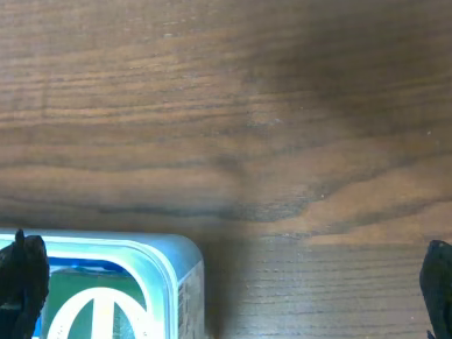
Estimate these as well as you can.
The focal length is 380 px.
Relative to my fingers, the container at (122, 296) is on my left.
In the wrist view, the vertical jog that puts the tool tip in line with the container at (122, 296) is 6.9 cm down.
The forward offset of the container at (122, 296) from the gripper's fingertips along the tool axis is 5.3 cm.
